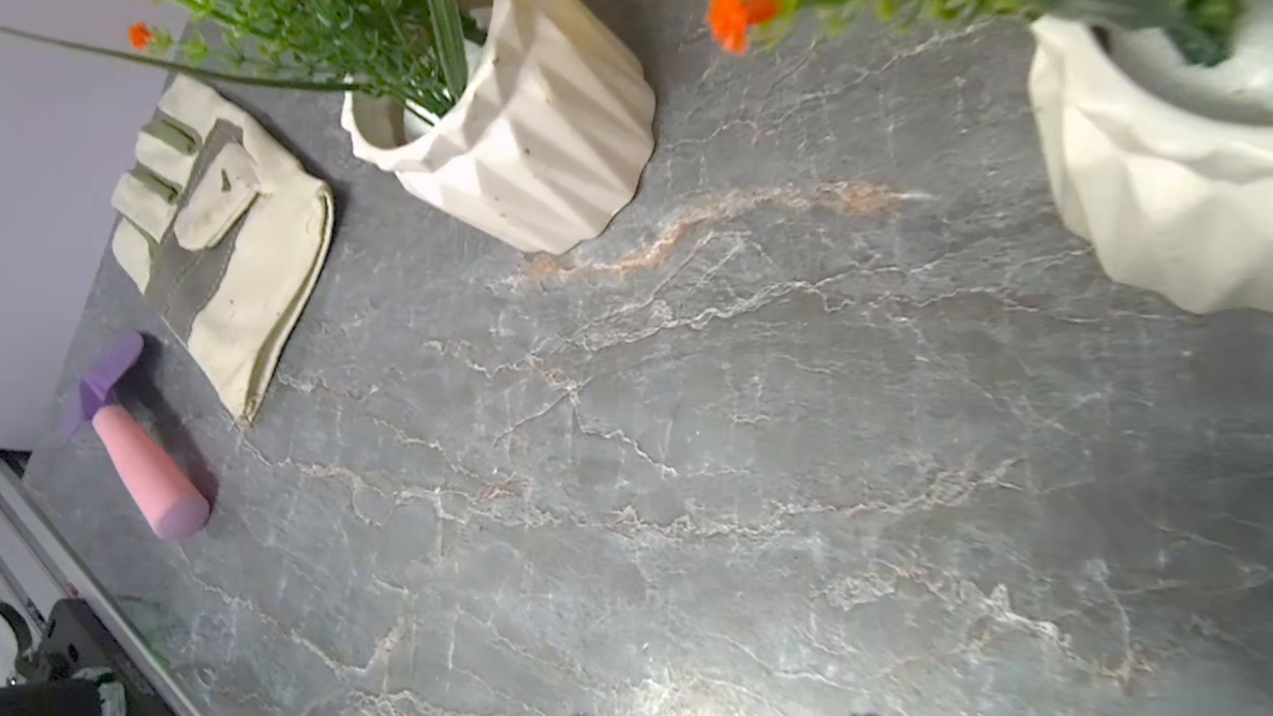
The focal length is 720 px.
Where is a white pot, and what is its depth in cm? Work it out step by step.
Location: (533, 160)
Edge pixels: (449, 213), (578, 0)
Size in pixels = √((578 − 449)² + (213 − 0)²) = 249 px
Real size ≈ 8.3 cm
Depth = focal length × real size / size in pixels = 720 × 8.3 / 249 = 24.0 cm
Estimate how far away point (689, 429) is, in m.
0.252
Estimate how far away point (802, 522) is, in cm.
22.5
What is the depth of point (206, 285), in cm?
42.5
